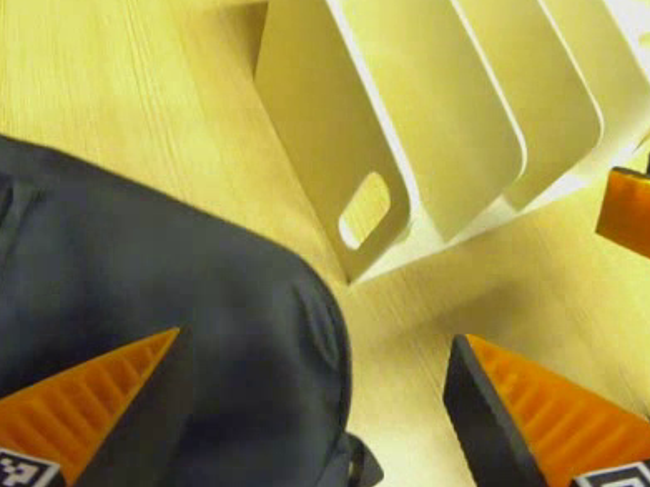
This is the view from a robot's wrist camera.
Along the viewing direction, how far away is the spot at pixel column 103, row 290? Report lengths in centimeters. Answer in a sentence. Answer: The z-distance from the camera to the spot at pixel column 103, row 290 is 31 cm.
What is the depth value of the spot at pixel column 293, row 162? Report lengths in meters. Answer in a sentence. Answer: The spot at pixel column 293, row 162 is at a depth of 0.40 m.
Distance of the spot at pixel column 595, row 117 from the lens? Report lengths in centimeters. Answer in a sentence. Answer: The depth of the spot at pixel column 595, row 117 is 31 cm.
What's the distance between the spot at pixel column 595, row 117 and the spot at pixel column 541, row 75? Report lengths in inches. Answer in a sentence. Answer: The distance from the spot at pixel column 595, row 117 to the spot at pixel column 541, row 75 is 2 in.
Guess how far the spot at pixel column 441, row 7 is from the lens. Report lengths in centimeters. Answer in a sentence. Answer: The spot at pixel column 441, row 7 is at a depth of 29 cm.
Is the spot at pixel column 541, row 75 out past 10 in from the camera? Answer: yes
